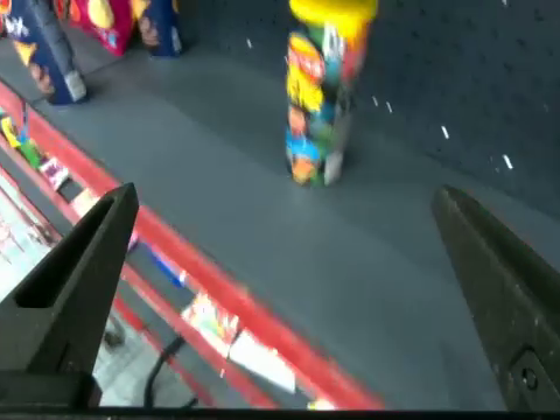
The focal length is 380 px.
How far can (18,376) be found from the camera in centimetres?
6.2

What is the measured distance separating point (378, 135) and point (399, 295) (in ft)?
0.76

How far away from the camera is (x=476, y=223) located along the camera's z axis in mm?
104

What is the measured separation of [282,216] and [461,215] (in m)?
0.33

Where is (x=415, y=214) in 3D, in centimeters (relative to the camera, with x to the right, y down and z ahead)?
(15.1, 0.5, 44.0)

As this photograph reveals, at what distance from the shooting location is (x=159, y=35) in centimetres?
59.6

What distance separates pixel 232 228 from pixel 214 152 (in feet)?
0.41

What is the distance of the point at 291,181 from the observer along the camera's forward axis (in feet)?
1.52

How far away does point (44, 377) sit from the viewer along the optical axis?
63 mm

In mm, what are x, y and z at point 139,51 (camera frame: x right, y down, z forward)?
(-240, -270, 645)

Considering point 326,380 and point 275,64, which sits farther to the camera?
point 275,64

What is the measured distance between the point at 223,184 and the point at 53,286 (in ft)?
1.25

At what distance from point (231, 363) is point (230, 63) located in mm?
547

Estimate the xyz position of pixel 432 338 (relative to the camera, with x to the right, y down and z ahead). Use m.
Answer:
(0.135, 0.115, 0.351)

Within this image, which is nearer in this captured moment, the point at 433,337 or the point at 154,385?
the point at 433,337

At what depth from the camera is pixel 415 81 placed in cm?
46.3

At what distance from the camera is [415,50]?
0.44m

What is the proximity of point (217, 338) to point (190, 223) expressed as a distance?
0.41 meters

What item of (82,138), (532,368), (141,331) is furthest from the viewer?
(141,331)

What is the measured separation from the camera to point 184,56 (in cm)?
63.7

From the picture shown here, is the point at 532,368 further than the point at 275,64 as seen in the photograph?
No

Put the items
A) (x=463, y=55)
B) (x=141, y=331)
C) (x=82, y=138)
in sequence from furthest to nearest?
(x=141, y=331) → (x=82, y=138) → (x=463, y=55)

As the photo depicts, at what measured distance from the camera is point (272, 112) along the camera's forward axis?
1.800 feet
